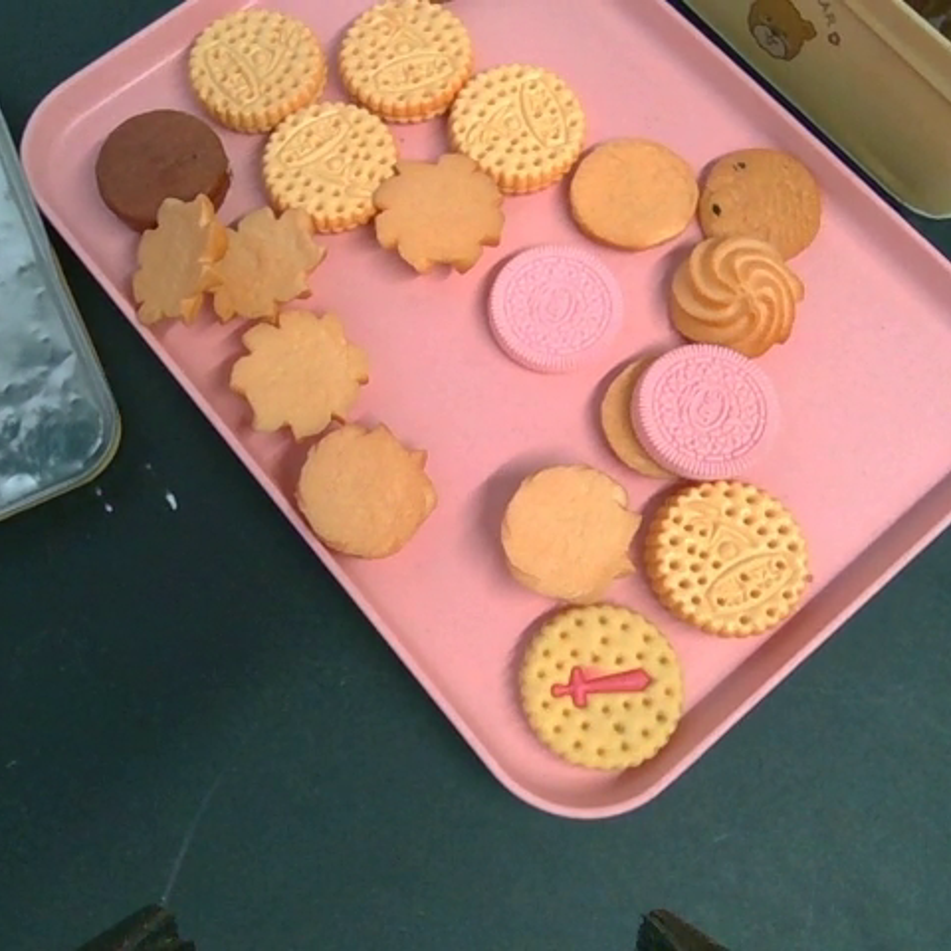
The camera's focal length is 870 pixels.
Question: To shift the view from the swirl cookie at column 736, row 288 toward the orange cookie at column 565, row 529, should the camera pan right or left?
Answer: left

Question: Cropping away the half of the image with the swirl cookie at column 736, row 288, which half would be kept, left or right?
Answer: left

